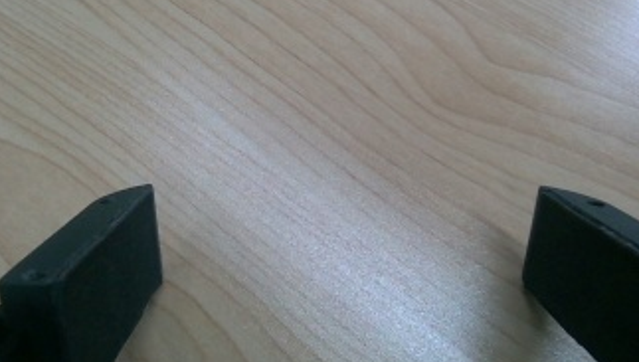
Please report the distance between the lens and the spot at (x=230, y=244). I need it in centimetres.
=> 10.4
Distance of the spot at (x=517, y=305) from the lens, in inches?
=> 3.9
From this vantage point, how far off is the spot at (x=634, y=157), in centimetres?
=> 11.9
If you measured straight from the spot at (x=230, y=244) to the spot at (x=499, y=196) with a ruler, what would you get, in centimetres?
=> 6.9
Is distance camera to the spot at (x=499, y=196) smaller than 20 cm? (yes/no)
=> yes
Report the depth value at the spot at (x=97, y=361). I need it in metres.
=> 0.067
